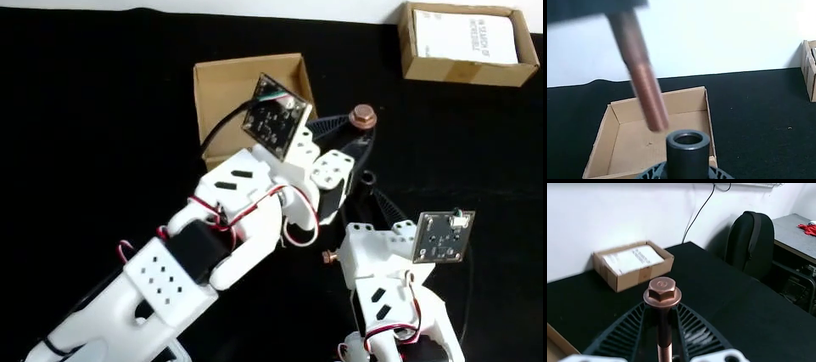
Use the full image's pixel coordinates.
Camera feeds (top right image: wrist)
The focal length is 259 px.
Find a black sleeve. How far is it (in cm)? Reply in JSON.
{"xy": [687, 156], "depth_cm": 10.9}
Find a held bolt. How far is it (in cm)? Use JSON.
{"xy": [643, 79], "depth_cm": 9.2}
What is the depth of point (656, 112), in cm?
9.9
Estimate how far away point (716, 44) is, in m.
0.46
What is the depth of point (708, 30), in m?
0.44
